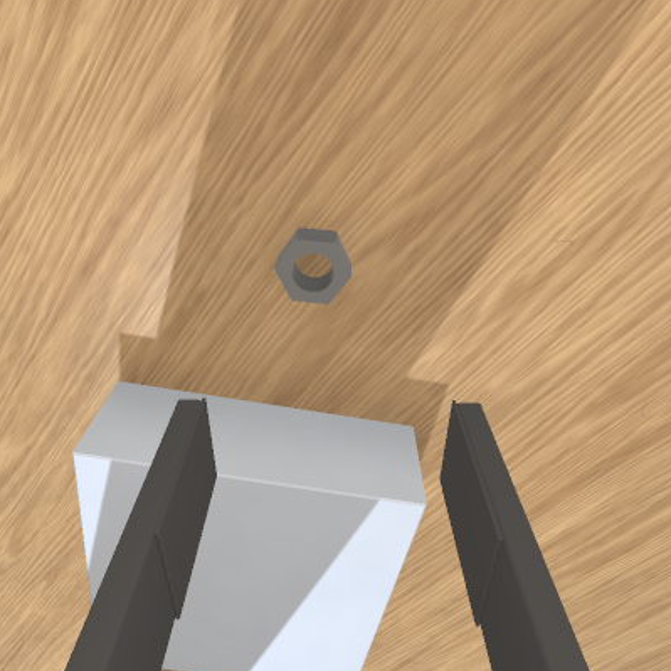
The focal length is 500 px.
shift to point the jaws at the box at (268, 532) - 25 millimetres to the left, then 107 millimetres down.
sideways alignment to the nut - 9 millimetres to the left.
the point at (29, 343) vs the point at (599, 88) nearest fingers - The point at (599, 88).
